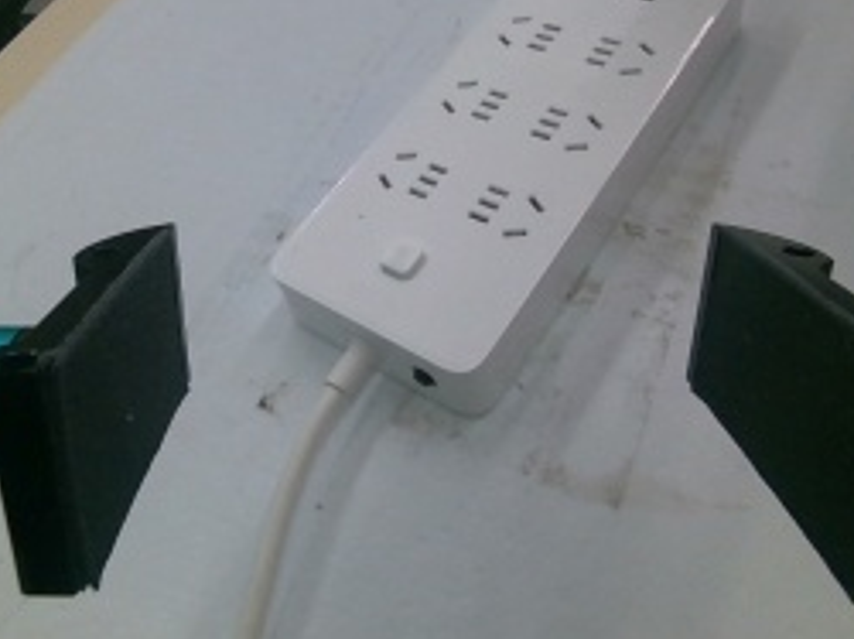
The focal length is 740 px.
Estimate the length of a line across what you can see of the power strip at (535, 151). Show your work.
True span ≈ 8.8 cm
Edges: (433, 83), (620, 208)
Apparent span = √((620 - 433)² + (208 - 83)²) = 225 px
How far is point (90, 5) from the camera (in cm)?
49.1
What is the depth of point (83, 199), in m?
0.351
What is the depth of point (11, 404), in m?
0.072
